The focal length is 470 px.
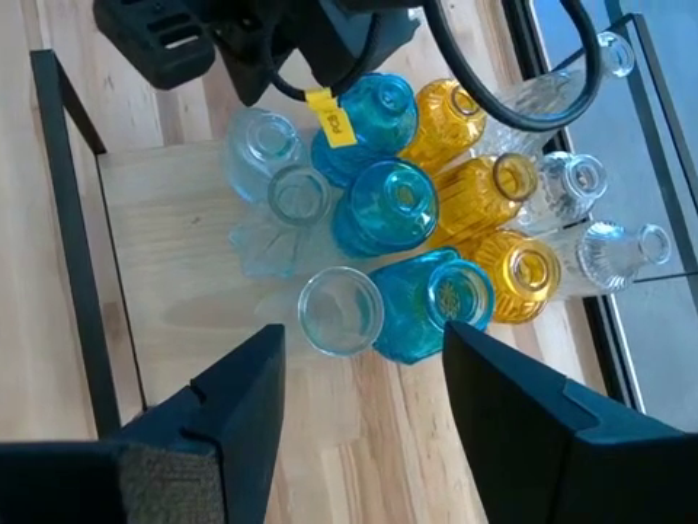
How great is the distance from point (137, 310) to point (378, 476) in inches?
10.14

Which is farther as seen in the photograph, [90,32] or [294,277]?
[90,32]

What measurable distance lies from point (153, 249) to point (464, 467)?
0.347m

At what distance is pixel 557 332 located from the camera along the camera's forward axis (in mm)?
515

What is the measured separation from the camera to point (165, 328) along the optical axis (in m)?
0.349

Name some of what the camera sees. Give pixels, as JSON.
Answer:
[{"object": "clear vase", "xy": [341, 309]}]

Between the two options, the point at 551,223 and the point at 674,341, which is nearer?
the point at 551,223

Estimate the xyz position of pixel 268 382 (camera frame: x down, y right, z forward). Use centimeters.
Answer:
(2.1, -1.4, 8.2)

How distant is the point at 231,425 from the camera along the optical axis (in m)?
0.062

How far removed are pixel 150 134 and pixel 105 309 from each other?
0.527ft

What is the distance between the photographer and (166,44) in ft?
0.708

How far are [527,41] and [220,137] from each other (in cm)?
37.2

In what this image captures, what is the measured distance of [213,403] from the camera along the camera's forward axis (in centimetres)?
6.6

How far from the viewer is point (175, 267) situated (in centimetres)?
36.0

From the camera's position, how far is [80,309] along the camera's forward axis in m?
0.215

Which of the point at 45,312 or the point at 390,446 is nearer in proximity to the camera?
the point at 45,312

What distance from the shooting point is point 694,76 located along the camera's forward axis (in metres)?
1.936

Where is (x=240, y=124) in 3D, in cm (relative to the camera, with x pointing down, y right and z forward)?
(-9.3, -7.4, 31.7)
